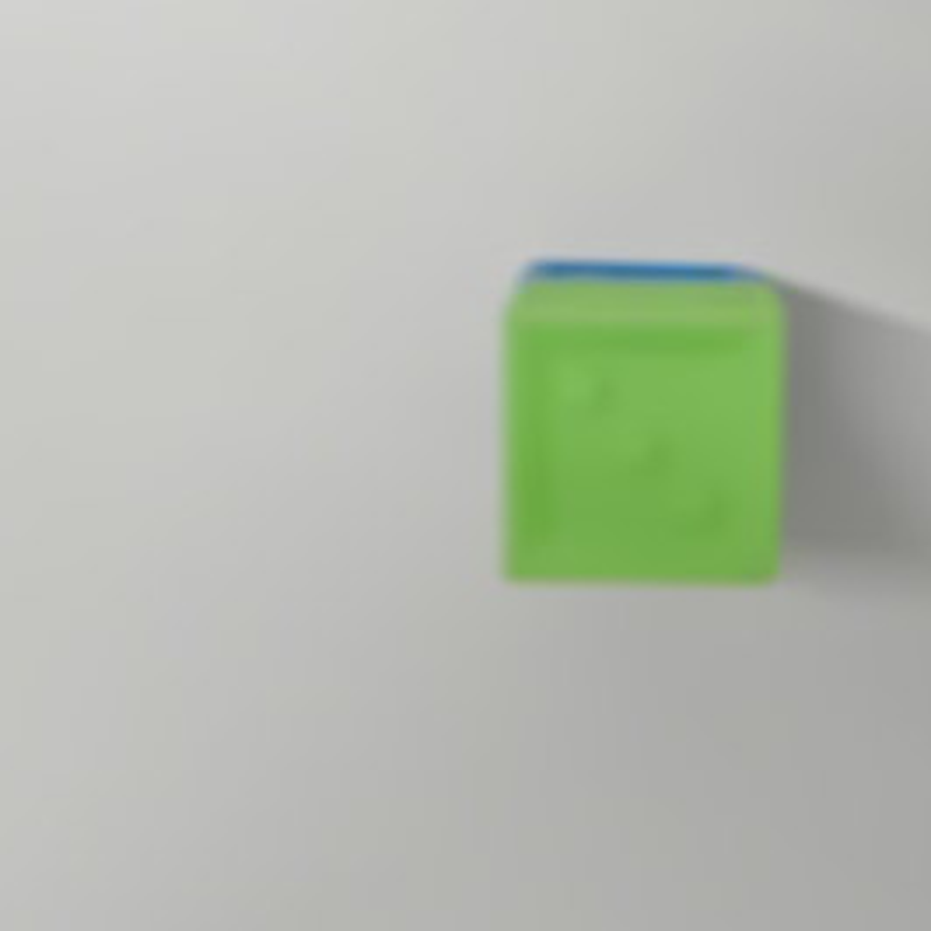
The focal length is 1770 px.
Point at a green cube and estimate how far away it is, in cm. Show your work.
Pixel: (642, 365)
Opposite edges: (509, 421), (782, 421)
Span in pixels = 782 - 509 = 273 px
True span ~ 5.2 cm
Distance = focal length * true span / span in pixels = 1770 * 5.2 / 273 = 33.7 cm
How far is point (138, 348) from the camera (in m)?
0.436
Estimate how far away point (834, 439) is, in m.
0.442
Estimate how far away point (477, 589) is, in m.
0.452
